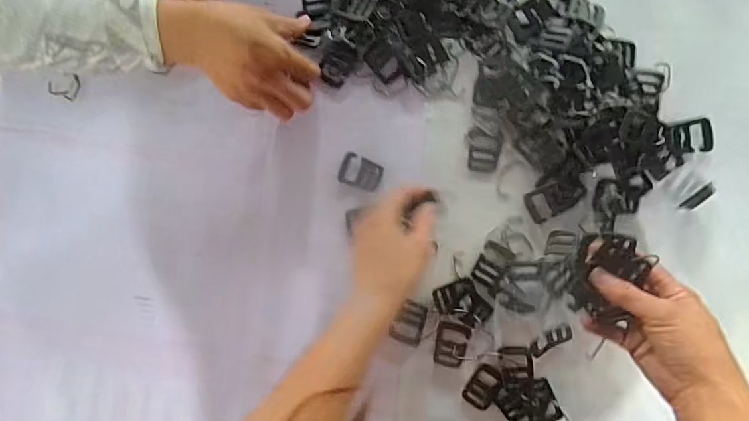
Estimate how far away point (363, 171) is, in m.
0.471
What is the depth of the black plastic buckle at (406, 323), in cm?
46.5
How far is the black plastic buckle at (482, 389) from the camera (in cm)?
45.6
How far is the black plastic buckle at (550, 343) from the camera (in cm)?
44.8
